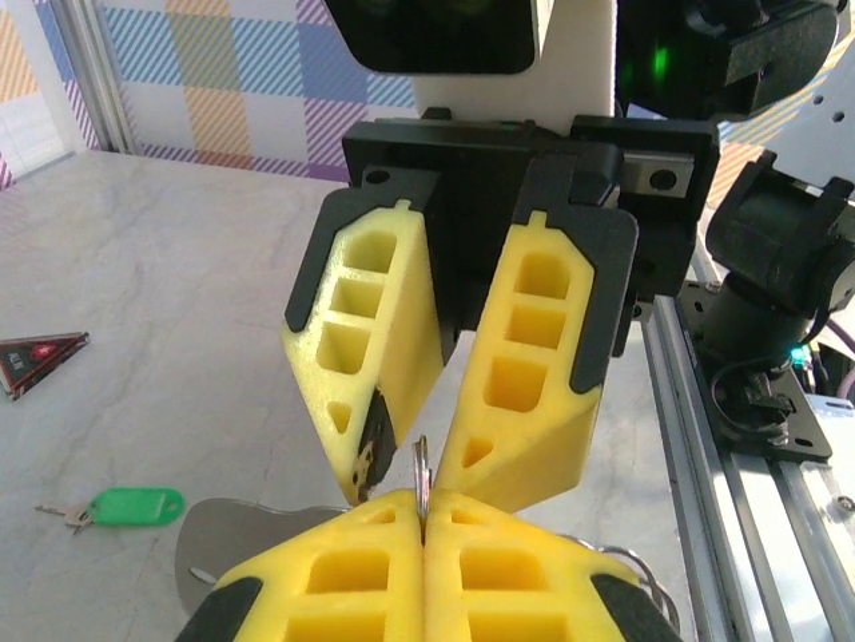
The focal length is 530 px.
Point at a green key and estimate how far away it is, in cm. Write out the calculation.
Location: (116, 507)
Edge pixels: (88, 506), (183, 506)
Size in pixels = 183 - 88 = 95 px
Real size: about 5.0 cm
Distance = focal length * real size / size in pixels = 530 * 5.0 / 95 = 27.9 cm
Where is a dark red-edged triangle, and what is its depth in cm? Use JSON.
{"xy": [28, 360], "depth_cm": 37.0}
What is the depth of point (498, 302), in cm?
10.6
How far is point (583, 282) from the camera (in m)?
0.103
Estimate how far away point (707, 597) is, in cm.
27.0
